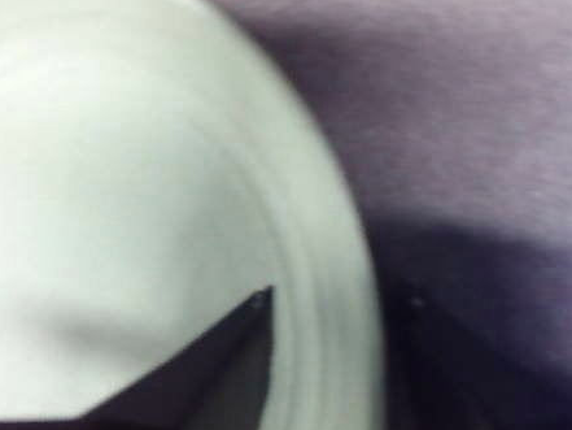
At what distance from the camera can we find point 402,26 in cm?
13.7

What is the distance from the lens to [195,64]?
146mm

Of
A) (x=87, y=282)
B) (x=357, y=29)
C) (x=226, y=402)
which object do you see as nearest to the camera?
(x=226, y=402)

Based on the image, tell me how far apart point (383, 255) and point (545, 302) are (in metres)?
0.037

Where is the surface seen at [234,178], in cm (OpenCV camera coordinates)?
(-1.2, -0.9, 14.3)

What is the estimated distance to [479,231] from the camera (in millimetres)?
127

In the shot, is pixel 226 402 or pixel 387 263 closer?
pixel 226 402

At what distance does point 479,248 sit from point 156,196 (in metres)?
0.082

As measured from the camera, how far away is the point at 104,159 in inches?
6.41

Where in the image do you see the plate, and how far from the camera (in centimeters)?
(83, 172), 16.6 centimeters

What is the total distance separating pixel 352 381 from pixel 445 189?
4.7 centimetres

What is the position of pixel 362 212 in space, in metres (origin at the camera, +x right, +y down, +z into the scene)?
(0.018, -0.001, 0.139)

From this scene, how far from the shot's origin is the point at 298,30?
0.149 metres

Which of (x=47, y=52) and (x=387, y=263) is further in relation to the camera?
(x=47, y=52)

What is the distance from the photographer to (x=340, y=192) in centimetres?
12.8

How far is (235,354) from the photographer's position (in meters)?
0.101

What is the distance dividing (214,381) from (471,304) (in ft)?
0.206

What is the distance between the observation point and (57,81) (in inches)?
6.59
